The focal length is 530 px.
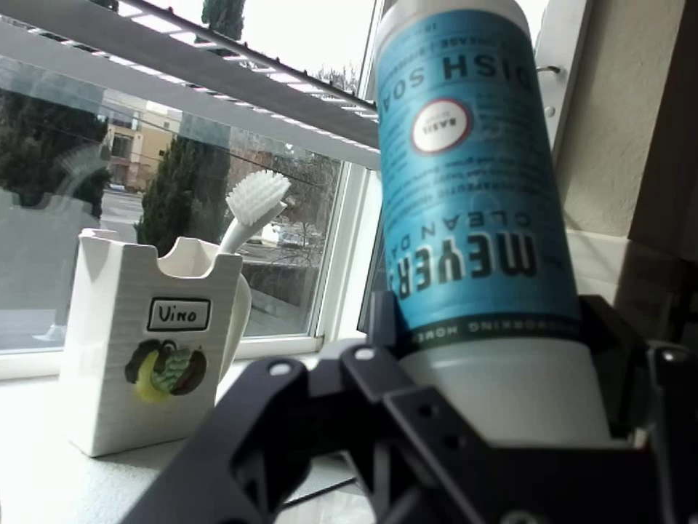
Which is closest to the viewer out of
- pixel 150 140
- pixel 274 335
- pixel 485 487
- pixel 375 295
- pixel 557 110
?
pixel 485 487

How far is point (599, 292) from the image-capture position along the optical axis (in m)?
0.624

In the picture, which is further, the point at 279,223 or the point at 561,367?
the point at 279,223

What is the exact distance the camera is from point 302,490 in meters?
0.460

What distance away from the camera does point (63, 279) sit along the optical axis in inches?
28.22

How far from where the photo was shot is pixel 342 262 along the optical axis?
877 millimetres

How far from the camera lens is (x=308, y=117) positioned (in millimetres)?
448

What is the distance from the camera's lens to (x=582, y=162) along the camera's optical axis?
25.78 inches

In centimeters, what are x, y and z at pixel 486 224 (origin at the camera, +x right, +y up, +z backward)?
(3.7, 1.0, -14.1)

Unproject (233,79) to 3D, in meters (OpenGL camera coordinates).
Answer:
(-0.080, 0.127, -0.380)

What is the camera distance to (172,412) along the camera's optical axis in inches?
19.33

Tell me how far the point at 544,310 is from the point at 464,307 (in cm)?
2.1

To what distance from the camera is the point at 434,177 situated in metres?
0.151

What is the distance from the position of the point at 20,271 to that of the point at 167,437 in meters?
0.336

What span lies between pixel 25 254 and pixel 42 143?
14.0cm

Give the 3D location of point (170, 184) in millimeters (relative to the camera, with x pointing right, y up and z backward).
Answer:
(-258, 113, -796)

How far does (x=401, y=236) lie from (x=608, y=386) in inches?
2.72

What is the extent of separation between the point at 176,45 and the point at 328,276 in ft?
1.855

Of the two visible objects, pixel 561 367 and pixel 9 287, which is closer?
pixel 561 367

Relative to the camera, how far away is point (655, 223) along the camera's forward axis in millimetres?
686

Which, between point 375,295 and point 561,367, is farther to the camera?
point 375,295

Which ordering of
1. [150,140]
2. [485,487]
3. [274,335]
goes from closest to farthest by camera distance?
[485,487] < [150,140] < [274,335]

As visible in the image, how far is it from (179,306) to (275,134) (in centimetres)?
23.4
